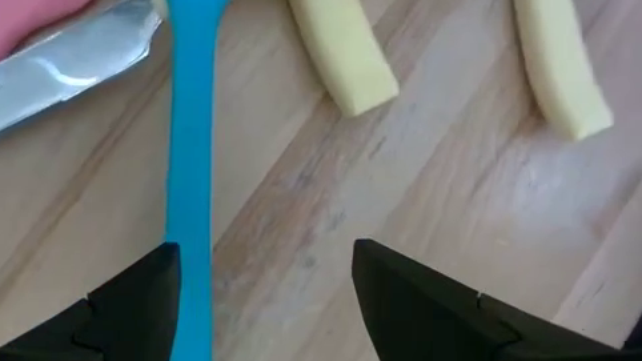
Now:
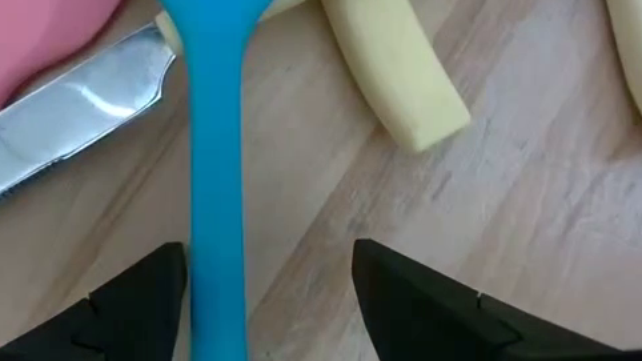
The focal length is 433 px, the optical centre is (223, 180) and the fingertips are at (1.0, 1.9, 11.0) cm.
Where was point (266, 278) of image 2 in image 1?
[227, 219]
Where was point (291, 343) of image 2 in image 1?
[245, 274]
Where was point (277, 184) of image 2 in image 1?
[241, 139]
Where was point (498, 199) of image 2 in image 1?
[422, 162]
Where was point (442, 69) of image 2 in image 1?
[380, 49]
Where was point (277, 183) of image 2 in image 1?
[241, 137]
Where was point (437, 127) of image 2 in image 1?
[372, 96]
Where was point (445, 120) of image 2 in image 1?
[379, 91]
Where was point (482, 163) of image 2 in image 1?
[410, 130]
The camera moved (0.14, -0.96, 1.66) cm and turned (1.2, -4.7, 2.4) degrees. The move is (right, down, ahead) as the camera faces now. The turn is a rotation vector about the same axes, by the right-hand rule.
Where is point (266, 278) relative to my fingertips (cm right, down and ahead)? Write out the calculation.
Match in image 1: (227, 219)
Lens distortion: small
With the camera's turn undone = (227, 219) rotated by (-1.2, 4.7, -2.4) degrees = (265, 227)
Shift in y = 227 - 278 = -51 px
Pixels from centre = 227 - 180 = 47 px
Depth = (focal length * move down - pixels from centre * move ahead) / shift = (433 * (-0.96) - 47 * 1.66) / (-51) = (-415.68 - 78.02) / (-51) = -493.7 / (-51) = 9.7 cm
Right of the camera = (x - centre x) * depth / focal length = (266 - 223) * 9.7 / 433 = 1.0 cm
Down from the camera = (y - centre y) * depth / focal length = (278 - 180) * 9.7 / 433 = 2.2 cm
Offset = (right, down, depth) - fingertips = (1.0, 2.2, 9.7) - (1.0, 1.9, 11.0) = (0.0, 0.3, -1.3) cm
Between the fingers? yes
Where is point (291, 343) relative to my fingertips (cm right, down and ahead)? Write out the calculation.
Match in image 1: (245, 274)
Lens distortion: small
With the camera's turn undone = (245, 274) rotated by (-1.2, 4.7, -2.4) degrees = (285, 283)
Shift in y = 283 - 343 = -60 px
Pixels from centre = 283 - 180 = 103 px
Depth = (focal length * move down - pixels from centre * move ahead) / shift = (433 * (-0.96) - 103 * 1.66) / (-60) = (-415.68 - 170.98) / (-60) = -586.66 / (-60) = 9.8 cm
Right of the camera = (x - centre x) * depth / focal length = (291 - 223) * 9.8 / 433 = 1.5 cm
Down from the camera = (y - centre y) * depth / focal length = (343 - 180) * 9.8 / 433 = 3.7 cm
Offset = (right, down, depth) - fingertips = (1.5, 3.7, 9.8) - (1.0, 1.9, 11.0) = (0.5, 1.8, -1.2) cm
Between the fingers? maybe
